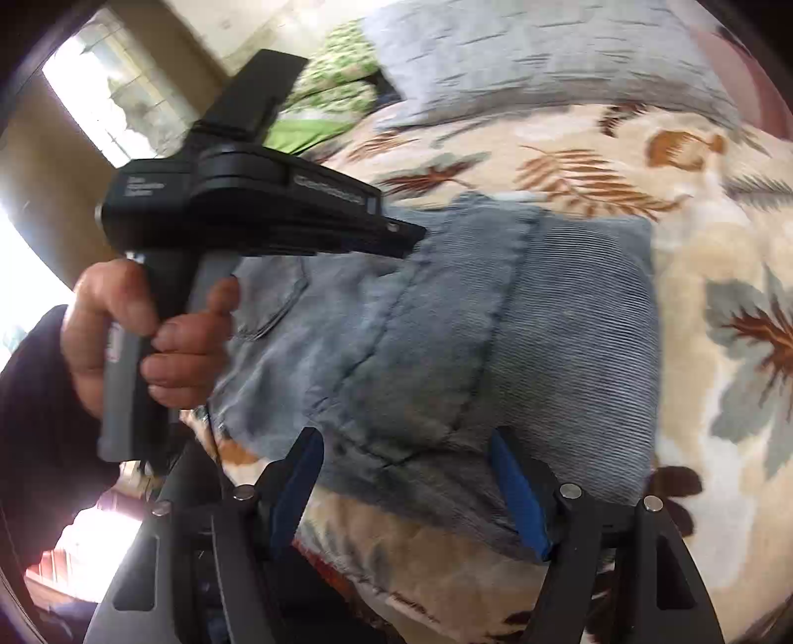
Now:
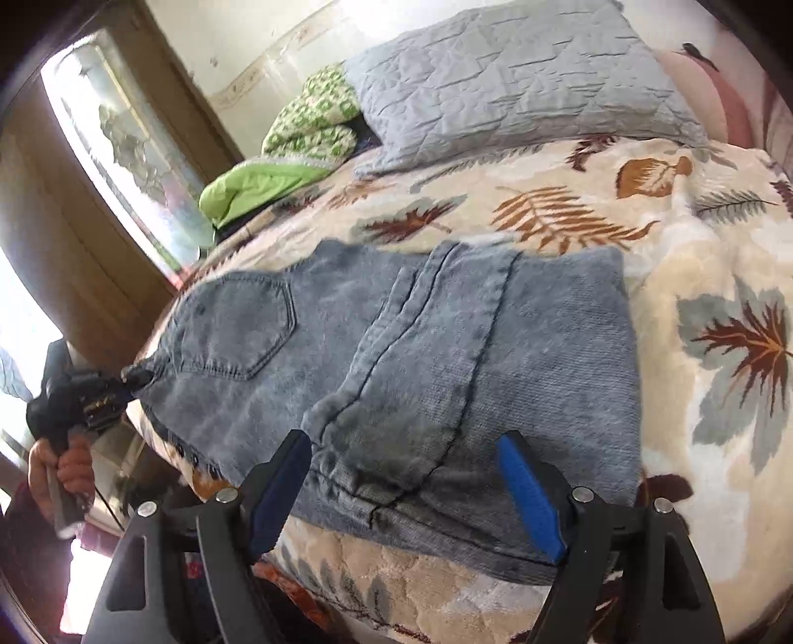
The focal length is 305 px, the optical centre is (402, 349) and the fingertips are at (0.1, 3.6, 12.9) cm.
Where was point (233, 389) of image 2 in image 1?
[245, 349]
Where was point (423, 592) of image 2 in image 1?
[424, 563]
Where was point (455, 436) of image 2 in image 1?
[469, 399]
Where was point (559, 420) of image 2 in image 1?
[577, 391]
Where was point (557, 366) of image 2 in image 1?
[578, 332]
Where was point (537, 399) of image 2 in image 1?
[556, 366]
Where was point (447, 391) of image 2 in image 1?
[463, 349]
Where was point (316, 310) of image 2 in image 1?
[329, 267]
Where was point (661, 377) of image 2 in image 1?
[683, 361]
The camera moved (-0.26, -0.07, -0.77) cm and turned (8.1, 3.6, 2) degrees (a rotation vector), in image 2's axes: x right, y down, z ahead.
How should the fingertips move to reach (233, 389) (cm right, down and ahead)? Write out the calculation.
Match in image 1: (245, 349)
Lens distortion: too large to triangulate
Estimated depth ≈ 22.7 cm
Right of the camera ≈ -14.2 cm
Down from the camera ≈ 3.3 cm
Offset = (right, down, depth) − fingertips = (-14.2, 3.3, 22.7) − (0.1, 3.6, 12.9) = (-14.3, -0.3, 9.8) cm
Between the fingers? no
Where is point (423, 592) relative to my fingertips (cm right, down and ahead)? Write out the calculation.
Match in image 1: (424, 563)
Lens distortion: too large to triangulate
Estimated depth ≈ 11.0 cm
Right of the camera ≈ 1.0 cm
Down from the camera ≈ 11.5 cm
Offset = (right, down, depth) − fingertips = (1.0, 11.5, 11.0) − (0.1, 3.6, 12.9) = (0.9, 7.9, -1.9) cm
Between the fingers? no
